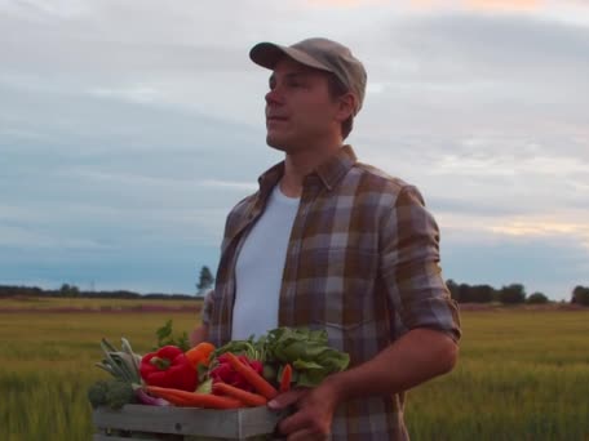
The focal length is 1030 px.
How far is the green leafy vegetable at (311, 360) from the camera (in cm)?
255.3
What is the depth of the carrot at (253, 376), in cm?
247.5
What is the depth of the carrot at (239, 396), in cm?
242.2
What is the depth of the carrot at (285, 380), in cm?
249.8
